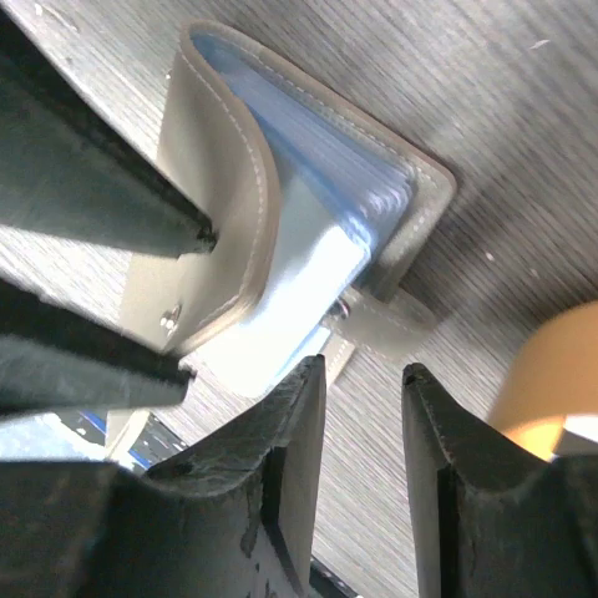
[request] Looking at this photo, what's the depth of the card holder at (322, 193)?
[reply] Maybe 0.129 metres.
[request] How far is the card holder displaced sideways from the gripper fingers?
[reply] Roughly 0.009 metres to the left for the card holder.
